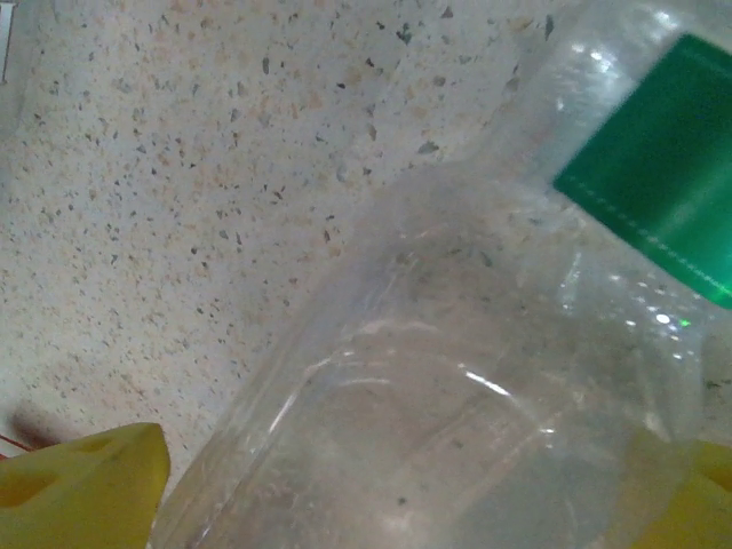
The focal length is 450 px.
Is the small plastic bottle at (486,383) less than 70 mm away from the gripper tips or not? Yes.
